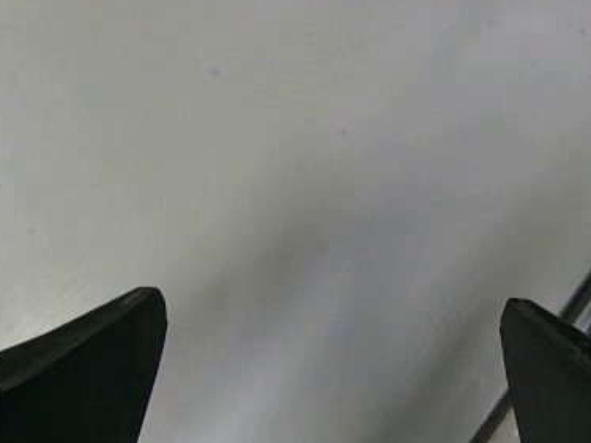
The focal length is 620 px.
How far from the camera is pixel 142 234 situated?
261 mm

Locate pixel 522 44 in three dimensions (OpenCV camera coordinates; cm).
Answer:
(11.6, -9.0, 30.9)

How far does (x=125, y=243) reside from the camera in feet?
0.850

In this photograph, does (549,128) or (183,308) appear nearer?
(183,308)

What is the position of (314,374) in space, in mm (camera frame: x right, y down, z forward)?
(8, 65, 263)

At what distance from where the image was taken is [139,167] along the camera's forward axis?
26.6cm

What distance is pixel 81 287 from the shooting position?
25.4 cm

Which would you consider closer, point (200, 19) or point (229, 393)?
point (229, 393)

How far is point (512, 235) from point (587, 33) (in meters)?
0.121

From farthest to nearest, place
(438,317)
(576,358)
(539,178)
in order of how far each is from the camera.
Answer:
(539,178), (438,317), (576,358)

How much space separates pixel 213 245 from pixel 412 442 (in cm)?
12.1

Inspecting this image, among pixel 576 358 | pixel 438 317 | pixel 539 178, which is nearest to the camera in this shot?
pixel 576 358

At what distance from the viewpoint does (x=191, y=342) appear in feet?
0.842

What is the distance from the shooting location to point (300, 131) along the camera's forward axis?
0.919 feet

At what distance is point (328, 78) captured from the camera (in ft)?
0.941

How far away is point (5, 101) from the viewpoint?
0.858 ft

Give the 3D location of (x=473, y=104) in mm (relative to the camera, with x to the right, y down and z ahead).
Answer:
(87, -57, 298)

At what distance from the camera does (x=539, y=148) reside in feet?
0.984

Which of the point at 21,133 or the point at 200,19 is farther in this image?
the point at 200,19

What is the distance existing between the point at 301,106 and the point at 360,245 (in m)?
0.068

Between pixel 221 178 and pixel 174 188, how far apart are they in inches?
0.79

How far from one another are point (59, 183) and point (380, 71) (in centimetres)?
15.0

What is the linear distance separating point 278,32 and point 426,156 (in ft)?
0.291
